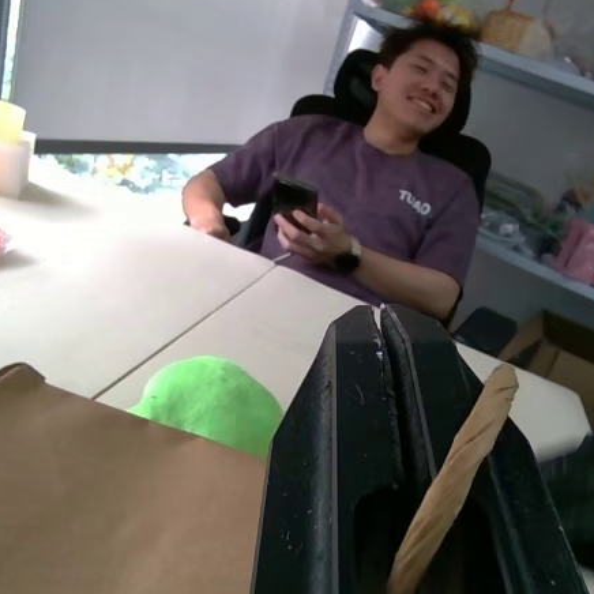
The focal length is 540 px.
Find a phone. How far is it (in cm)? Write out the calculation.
Location: (290, 194)
Opposite edges: (273, 191), (317, 213)
Apparent size = sqrt((317 - 273)^2 + (213 - 191)^2) = 49 px
Real size: about 8.3 cm
Depth = focal length * real size / apparent size = 540 * 8.3 / 49 = 91.5 cm
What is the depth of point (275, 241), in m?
1.06
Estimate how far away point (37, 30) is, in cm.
88.4
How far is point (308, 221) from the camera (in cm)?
90.8
